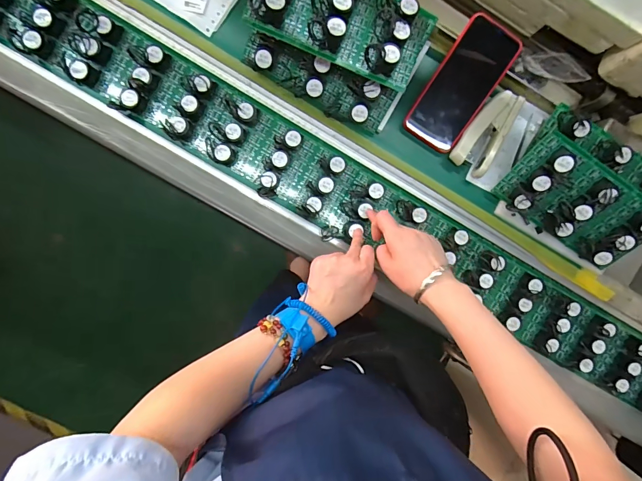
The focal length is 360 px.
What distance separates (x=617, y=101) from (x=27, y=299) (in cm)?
164.5

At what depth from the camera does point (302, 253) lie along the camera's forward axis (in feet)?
1.69

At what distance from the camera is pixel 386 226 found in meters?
0.43

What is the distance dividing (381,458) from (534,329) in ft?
1.46

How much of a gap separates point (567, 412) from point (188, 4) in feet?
2.02

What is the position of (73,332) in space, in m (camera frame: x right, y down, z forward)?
(-0.835, 0.311, 1.215)

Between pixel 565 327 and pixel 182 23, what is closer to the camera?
pixel 182 23

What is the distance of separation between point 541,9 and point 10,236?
1.47 metres

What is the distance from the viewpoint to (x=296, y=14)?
0.41 meters

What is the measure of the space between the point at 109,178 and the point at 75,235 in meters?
0.21

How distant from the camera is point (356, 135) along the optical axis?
0.50m

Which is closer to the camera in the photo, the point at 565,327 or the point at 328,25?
the point at 328,25

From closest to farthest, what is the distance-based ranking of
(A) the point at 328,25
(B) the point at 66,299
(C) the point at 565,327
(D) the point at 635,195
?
(A) the point at 328,25 < (D) the point at 635,195 < (C) the point at 565,327 < (B) the point at 66,299

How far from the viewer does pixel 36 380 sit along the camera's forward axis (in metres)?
1.26

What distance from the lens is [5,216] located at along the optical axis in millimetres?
1116

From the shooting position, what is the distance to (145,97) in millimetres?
480

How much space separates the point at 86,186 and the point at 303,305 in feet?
3.51

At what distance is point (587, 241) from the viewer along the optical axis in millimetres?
499

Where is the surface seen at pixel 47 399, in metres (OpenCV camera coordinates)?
(-0.958, 0.558, 1.265)

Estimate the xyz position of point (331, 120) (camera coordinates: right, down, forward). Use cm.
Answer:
(1.5, -16.4, 49.4)

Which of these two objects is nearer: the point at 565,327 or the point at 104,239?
the point at 565,327

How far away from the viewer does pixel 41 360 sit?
4.090 ft

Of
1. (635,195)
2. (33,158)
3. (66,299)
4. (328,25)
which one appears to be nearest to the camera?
(328,25)
